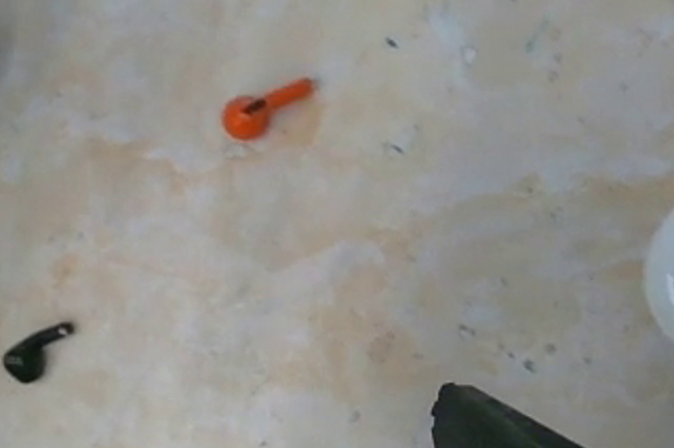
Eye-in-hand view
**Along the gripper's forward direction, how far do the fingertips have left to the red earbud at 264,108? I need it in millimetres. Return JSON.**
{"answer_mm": 139}

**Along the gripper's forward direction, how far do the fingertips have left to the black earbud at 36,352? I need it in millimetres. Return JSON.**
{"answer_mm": 109}

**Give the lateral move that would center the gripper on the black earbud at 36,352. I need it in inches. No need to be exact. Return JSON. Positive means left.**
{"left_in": 3}

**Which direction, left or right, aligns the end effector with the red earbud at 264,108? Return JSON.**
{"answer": "right"}

